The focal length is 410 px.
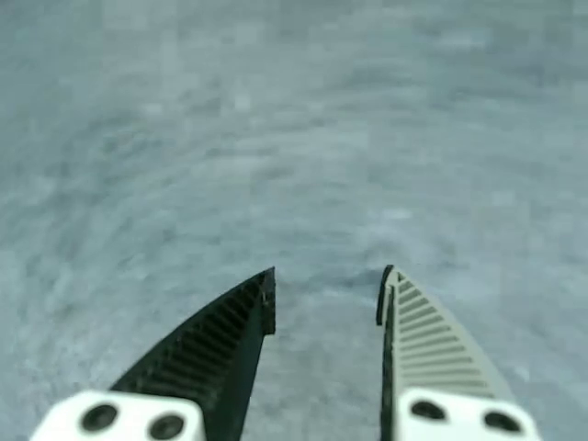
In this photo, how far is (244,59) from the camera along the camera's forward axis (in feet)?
0.387

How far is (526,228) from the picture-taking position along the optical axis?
120 mm

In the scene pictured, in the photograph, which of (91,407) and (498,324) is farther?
(498,324)

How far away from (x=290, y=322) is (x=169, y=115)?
0.074 metres

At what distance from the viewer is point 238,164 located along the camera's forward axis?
0.124 m

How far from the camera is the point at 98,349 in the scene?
14.3 cm

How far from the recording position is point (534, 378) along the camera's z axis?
0.130 m

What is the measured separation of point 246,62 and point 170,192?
0.045 meters

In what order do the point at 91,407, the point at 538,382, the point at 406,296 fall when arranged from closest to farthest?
the point at 91,407, the point at 406,296, the point at 538,382

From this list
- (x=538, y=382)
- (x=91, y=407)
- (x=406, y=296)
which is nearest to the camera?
(x=91, y=407)

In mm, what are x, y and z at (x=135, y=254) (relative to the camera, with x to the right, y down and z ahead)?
(-51, 11, 134)

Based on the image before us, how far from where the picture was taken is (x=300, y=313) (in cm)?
13.3

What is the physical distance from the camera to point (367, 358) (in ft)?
0.440

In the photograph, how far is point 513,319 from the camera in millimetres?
126

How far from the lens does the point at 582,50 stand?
10.8cm

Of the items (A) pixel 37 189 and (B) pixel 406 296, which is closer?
(B) pixel 406 296

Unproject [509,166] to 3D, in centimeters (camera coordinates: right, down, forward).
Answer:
(6.0, -1.5, 11.7)

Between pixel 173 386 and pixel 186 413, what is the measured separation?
1.2 centimetres

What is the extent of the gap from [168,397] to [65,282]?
0.080 metres

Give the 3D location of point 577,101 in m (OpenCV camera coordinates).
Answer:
(0.076, -0.032, 0.111)

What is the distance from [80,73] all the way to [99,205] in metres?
0.040

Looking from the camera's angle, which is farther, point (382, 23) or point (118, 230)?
point (118, 230)

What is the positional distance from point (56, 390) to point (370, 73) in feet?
0.496
